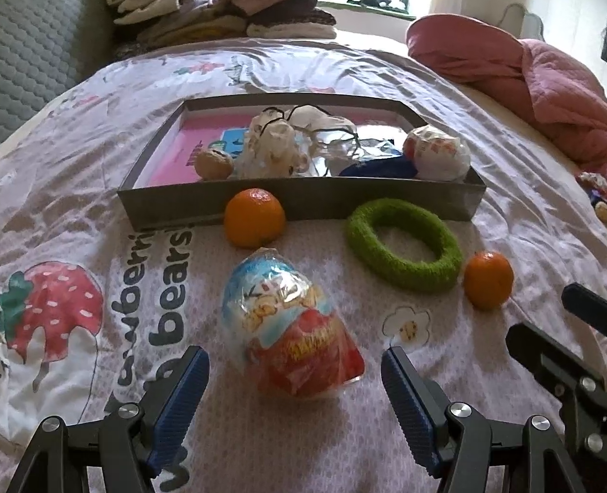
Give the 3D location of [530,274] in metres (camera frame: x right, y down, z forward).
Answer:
(0.190, 0.018, 0.192)

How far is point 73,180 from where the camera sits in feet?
0.819

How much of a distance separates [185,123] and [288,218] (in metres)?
0.242

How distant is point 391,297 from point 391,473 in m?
0.103

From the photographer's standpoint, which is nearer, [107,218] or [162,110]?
[107,218]

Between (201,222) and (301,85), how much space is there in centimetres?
38.9

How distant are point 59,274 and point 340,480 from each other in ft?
0.740

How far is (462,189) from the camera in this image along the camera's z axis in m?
0.217

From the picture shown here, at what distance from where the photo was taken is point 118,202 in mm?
233

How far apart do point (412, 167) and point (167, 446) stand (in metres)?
0.253

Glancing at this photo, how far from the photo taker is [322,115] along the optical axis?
240 millimetres

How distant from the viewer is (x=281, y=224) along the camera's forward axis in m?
0.193

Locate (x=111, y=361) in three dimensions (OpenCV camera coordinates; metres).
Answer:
(-0.108, 0.062, 0.131)

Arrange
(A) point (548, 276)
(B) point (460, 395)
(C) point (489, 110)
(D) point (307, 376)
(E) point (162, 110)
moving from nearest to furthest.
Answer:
1. (D) point (307, 376)
2. (B) point (460, 395)
3. (A) point (548, 276)
4. (E) point (162, 110)
5. (C) point (489, 110)

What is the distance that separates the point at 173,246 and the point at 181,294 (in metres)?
0.046

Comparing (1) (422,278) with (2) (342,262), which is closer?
(1) (422,278)

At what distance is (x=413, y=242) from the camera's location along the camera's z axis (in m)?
0.203

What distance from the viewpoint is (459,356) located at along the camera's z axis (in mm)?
149

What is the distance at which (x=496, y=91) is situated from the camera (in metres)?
0.643

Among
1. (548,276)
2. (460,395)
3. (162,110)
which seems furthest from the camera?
(162,110)

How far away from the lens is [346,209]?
0.217 metres

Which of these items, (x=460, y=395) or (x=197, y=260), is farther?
(x=197, y=260)

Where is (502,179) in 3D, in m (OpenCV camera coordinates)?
(0.242, -0.087, 0.294)
